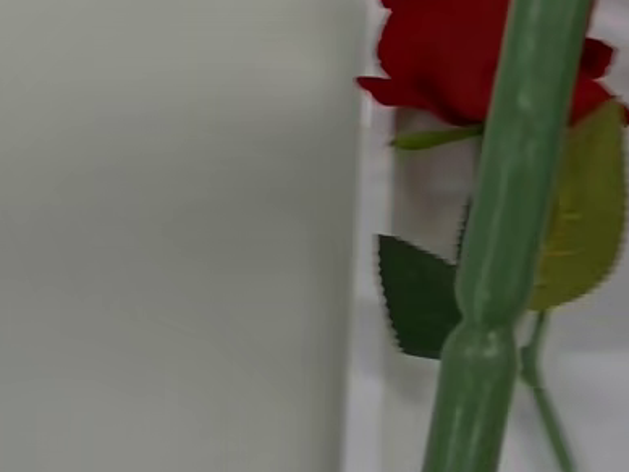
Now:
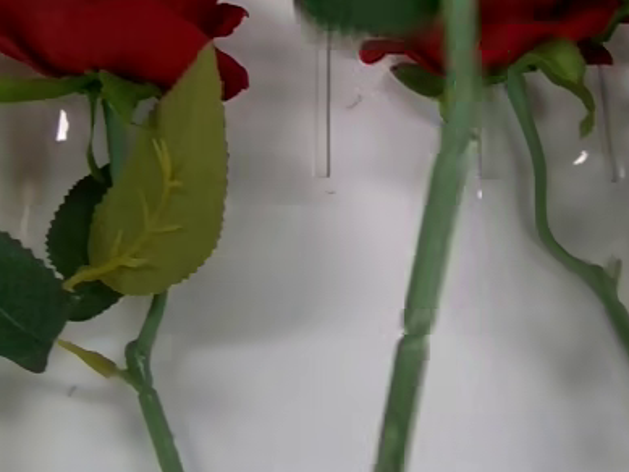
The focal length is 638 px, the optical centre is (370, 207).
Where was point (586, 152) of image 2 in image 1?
out of view
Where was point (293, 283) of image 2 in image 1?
out of view
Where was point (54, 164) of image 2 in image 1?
[439, 189]
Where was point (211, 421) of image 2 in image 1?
[590, 418]
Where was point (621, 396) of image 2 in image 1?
out of view
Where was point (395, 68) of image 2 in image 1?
out of view
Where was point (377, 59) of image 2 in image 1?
out of view
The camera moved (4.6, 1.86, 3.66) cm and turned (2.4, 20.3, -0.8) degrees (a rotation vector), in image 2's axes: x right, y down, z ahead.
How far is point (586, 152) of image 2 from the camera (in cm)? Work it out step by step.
Match in image 1: out of view, so can't triangulate
Depth by eye ≈ 23.9 cm
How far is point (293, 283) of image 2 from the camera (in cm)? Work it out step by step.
Match in image 1: out of view, so can't triangulate
Depth by eye ≈ 21.9 cm
